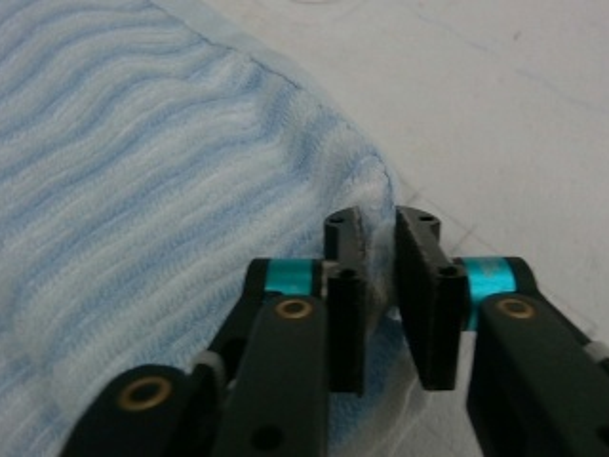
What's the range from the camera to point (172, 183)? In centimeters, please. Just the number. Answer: 12.0
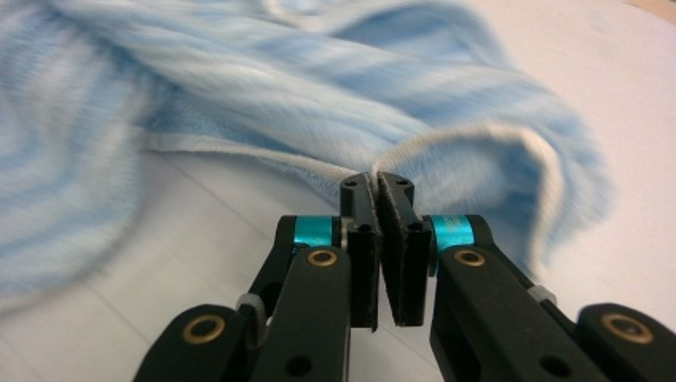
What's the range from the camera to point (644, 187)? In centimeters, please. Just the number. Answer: 15.4
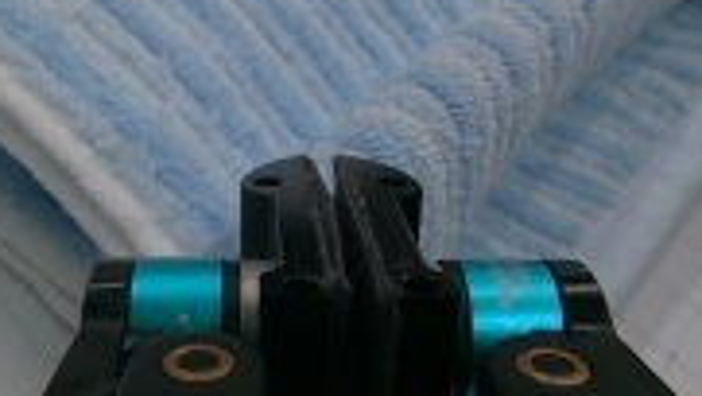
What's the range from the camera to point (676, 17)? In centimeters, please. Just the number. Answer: 26.7
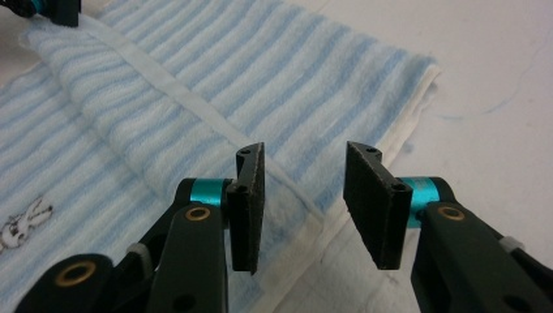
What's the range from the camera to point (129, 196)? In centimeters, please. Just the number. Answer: 15.0
